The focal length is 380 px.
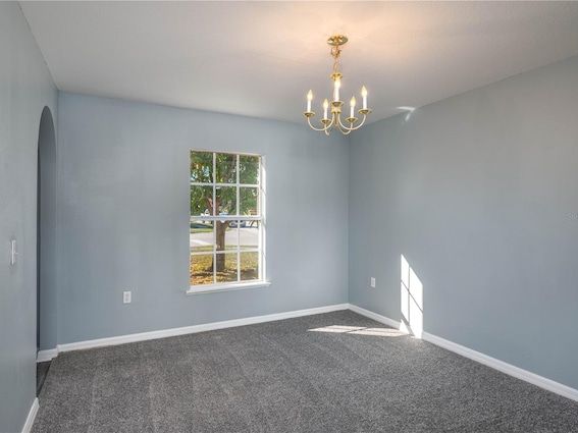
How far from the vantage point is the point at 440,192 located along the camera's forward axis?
12.5 feet

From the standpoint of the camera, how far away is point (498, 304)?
3.29m

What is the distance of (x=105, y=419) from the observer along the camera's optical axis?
2389mm

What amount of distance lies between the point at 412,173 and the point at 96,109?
331 cm

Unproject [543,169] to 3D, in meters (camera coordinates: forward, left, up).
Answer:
(2.96, -1.96, 0.36)

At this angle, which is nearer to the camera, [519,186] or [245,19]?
[245,19]

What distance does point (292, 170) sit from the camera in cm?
471

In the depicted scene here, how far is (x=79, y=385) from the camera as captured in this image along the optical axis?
2823 millimetres

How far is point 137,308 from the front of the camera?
3806 mm

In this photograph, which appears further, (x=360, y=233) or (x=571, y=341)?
(x=360, y=233)

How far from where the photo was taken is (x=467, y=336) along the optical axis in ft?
11.7

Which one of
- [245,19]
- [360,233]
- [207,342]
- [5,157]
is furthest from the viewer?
[360,233]

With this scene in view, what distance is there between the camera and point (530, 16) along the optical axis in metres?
2.20

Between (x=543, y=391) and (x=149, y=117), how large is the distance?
4.19m

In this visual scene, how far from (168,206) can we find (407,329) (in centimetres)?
294

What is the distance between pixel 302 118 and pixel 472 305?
2.68 meters

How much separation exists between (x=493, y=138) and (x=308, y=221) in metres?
2.27

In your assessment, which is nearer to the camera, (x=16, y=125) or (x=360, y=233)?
(x=16, y=125)

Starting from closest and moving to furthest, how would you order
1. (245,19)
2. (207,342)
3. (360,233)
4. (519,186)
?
(245,19) < (519,186) < (207,342) < (360,233)

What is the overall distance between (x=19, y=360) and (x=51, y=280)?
4.85 ft

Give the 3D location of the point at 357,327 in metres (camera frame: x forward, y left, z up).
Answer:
(4.33, -0.78, -1.27)

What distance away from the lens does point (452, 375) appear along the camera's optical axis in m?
3.12

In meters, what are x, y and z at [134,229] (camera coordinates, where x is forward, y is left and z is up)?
(3.77, 1.58, -0.13)
